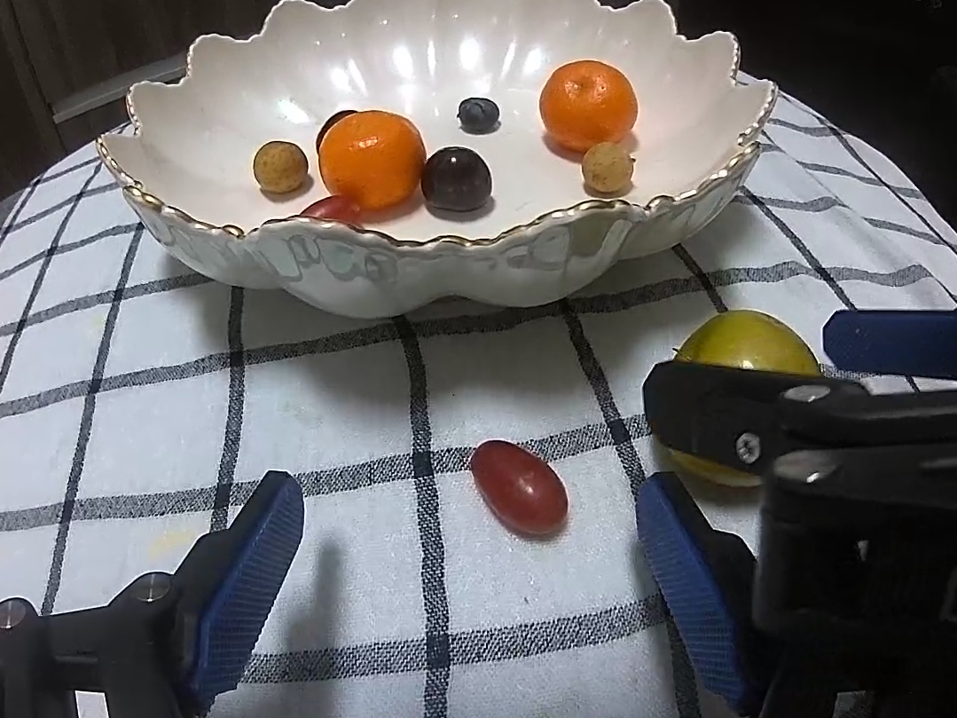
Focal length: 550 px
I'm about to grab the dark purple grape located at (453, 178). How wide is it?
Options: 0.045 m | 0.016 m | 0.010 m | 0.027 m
0.027 m

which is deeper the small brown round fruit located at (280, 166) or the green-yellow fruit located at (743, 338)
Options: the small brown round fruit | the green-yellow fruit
the small brown round fruit

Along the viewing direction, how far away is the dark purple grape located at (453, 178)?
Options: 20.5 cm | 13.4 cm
20.5 cm

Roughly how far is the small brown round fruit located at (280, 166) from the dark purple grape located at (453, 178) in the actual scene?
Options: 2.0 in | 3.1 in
3.1 in

